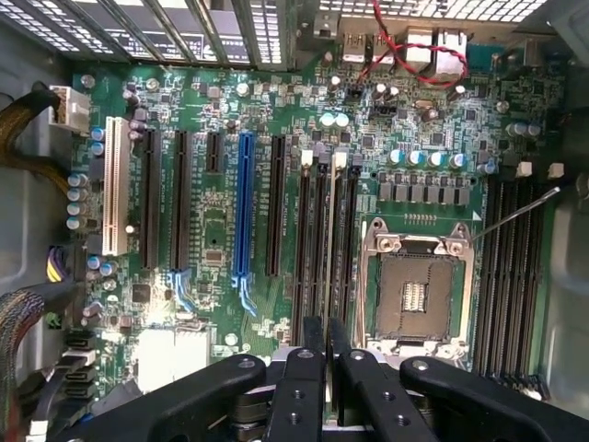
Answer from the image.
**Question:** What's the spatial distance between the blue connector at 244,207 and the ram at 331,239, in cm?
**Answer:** 6 centimeters

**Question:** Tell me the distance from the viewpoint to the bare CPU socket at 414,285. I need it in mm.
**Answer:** 240 millimeters

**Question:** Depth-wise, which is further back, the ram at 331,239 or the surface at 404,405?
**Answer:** the ram at 331,239

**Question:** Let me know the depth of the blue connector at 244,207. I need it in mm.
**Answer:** 232 millimeters

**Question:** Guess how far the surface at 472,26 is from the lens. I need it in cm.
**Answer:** 20 centimeters

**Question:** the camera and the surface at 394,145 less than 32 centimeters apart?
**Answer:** yep

